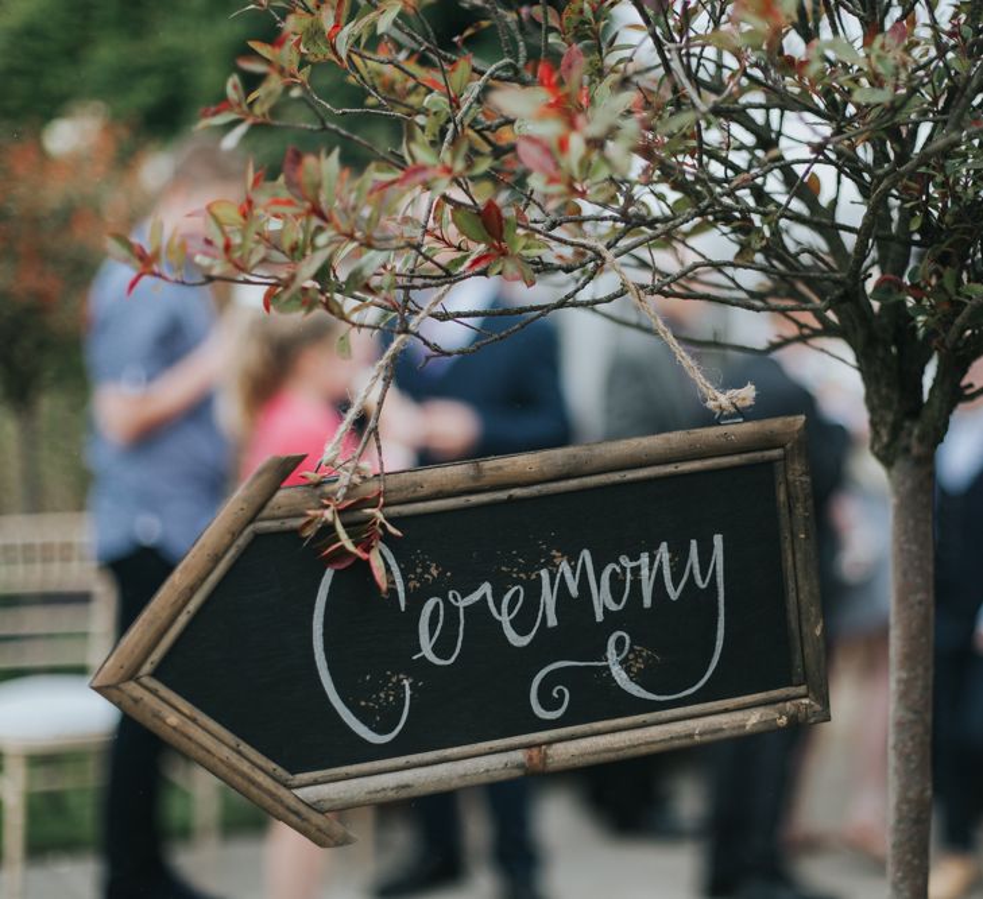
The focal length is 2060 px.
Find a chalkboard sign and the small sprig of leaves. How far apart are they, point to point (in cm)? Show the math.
Chalkboard sign: pixel (492, 623), depth ≈ 116.8 cm
Small sprig of leaves: pixel (351, 533), depth ≈ 112.9 cm
Gap across the image ≈ 9.4 cm
Depth gap = 116.8 - 112.9 = 3.9 cm
Total distance = √(gap across the image² + depth gap²) = √(9.4² + 3.9²) = 10.2 cm
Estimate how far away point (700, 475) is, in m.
1.20
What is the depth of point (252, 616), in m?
1.13
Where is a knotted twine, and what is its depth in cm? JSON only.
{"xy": [677, 349], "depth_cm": 113.3}
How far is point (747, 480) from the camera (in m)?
1.20
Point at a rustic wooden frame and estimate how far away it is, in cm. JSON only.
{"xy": [509, 751], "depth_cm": 116.9}
